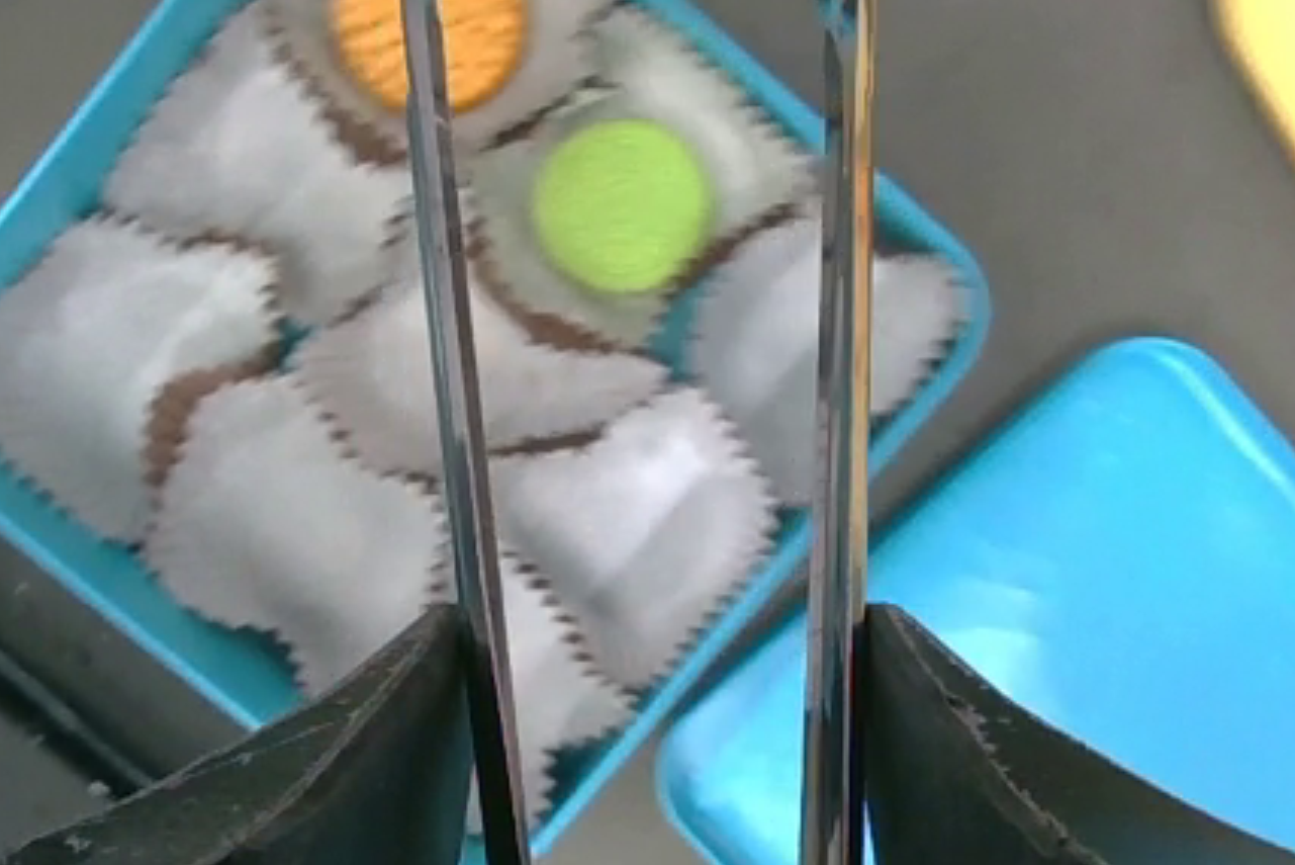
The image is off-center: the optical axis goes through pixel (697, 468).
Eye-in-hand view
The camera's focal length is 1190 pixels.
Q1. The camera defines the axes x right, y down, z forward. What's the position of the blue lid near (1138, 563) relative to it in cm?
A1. (12.0, 2.6, 32.2)

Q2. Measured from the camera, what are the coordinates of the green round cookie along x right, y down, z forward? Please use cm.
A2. (-1.9, -6.5, 28.8)

